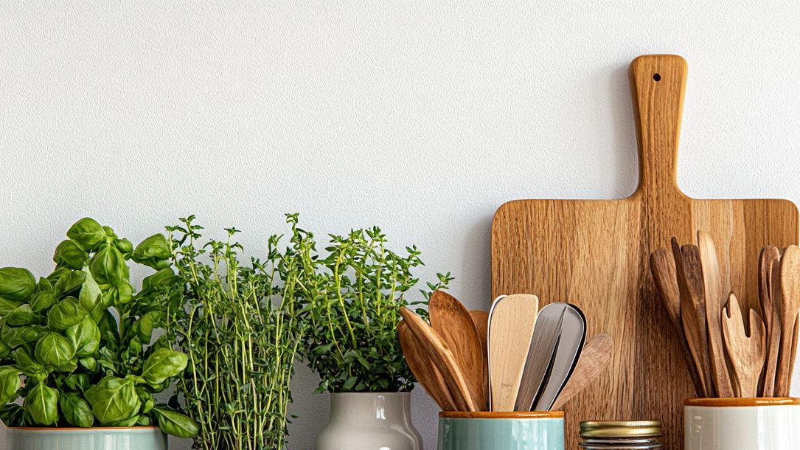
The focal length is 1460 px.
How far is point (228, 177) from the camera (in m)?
1.282
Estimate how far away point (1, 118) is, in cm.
128.1
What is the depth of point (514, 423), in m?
1.147
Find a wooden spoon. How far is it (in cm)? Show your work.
Location: (713, 313)
Edges: (704, 231), (722, 396)
Size in the image = √((722 − 704)² + (396 − 231)²) = 166 px
Physical size ≈ 13.8 cm
Depth = focal length × physical size / size in the image = 1460 × 13.8 / 166 = 121.4 cm
